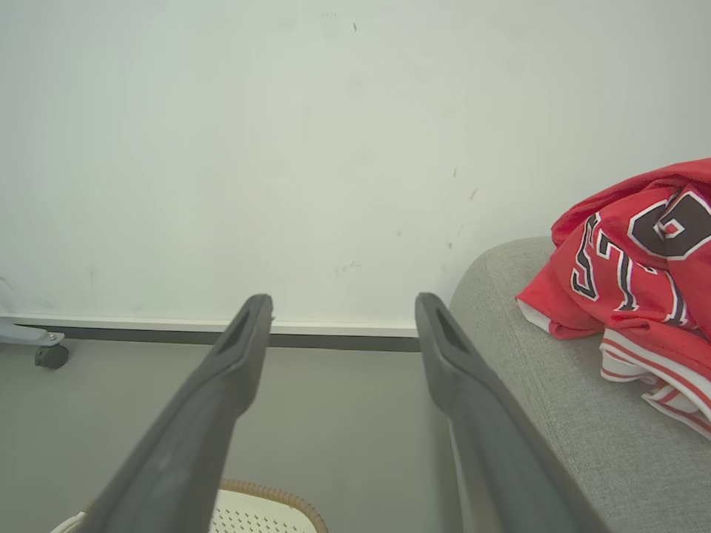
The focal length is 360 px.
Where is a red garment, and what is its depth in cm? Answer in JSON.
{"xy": [686, 269], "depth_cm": 21.2}
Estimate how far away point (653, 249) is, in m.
0.241
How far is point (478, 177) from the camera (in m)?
0.573
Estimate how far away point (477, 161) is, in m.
0.562
